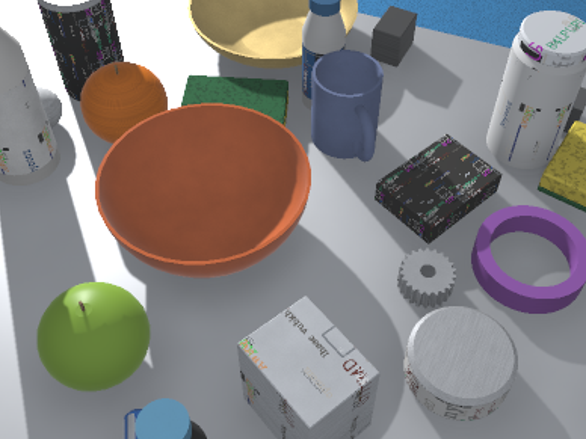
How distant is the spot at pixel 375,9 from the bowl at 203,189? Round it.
171 cm
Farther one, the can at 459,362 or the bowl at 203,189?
the bowl
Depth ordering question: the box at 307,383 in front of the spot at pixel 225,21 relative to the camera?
yes
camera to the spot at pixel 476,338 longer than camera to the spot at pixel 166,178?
no
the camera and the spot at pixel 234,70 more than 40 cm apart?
yes
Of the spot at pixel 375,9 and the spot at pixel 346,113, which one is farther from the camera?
the spot at pixel 375,9
